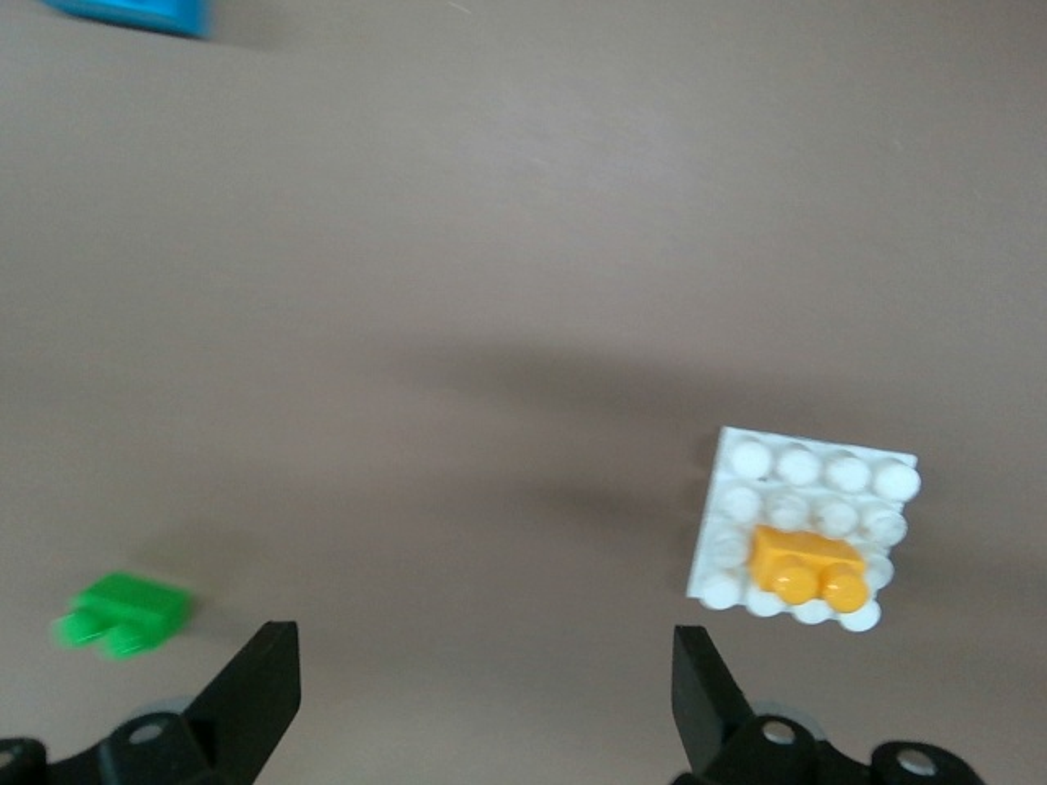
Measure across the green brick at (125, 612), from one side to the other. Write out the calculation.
True size ≈ 6.1 cm
Edge pixels: (113, 658), (135, 576)
Size in pixels = √((135 − 113)² + (658 − 576)²) = 85 px
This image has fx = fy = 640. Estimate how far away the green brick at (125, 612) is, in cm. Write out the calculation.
Depth = focal length × true size ÷ size in pixels = 640 × 6.1 ÷ 85 = 45.9 cm
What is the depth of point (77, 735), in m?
0.53
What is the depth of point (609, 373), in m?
0.42
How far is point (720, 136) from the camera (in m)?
0.38
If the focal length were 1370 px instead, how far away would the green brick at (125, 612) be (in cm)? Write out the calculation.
Depth = focal length × true size ÷ size in pixels = 1370 × 6.1 ÷ 85 = 98.3 cm
